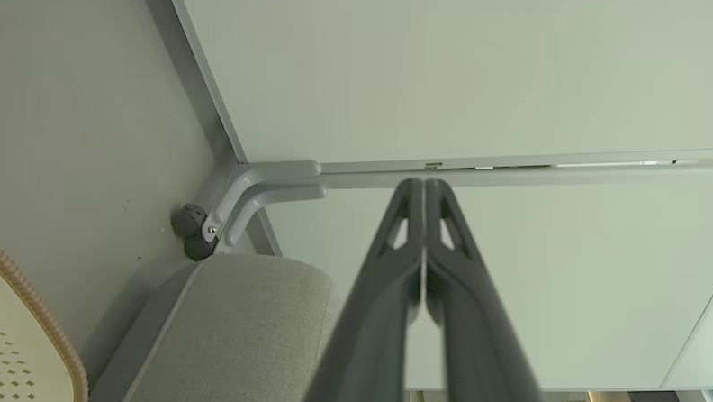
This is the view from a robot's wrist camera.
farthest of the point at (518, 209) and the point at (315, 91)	The point at (518, 209).
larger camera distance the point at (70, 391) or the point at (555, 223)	The point at (555, 223).
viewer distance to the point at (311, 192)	100 centimeters.
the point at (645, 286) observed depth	109 centimeters.
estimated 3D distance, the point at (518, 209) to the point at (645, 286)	46 centimeters.
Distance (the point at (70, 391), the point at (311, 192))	60 centimeters.
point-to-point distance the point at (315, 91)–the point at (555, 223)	61 centimeters.
